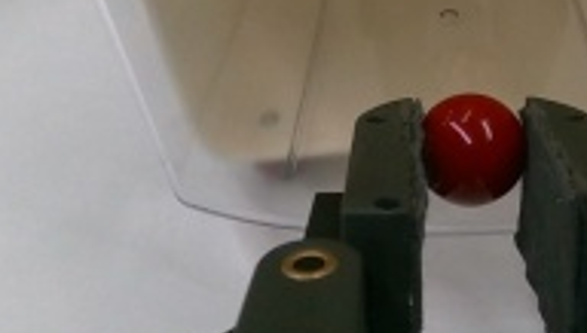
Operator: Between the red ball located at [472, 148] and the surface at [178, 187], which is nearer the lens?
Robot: red ball located at [472, 148]
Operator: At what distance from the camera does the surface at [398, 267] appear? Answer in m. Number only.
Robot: 0.07
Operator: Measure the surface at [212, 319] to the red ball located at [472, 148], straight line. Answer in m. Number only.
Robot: 0.08
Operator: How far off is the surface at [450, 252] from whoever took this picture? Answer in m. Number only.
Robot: 0.16
